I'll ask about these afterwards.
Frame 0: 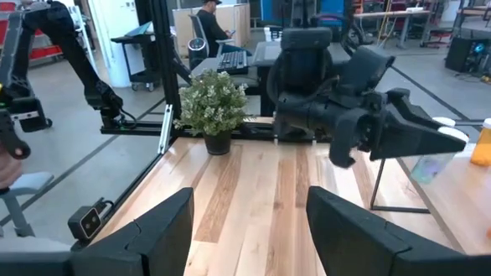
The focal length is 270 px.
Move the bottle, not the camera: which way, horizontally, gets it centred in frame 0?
Left.
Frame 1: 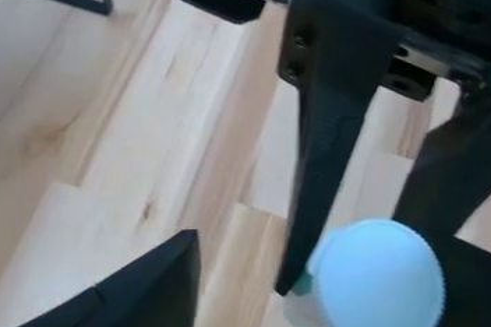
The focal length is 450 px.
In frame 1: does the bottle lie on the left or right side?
Right.
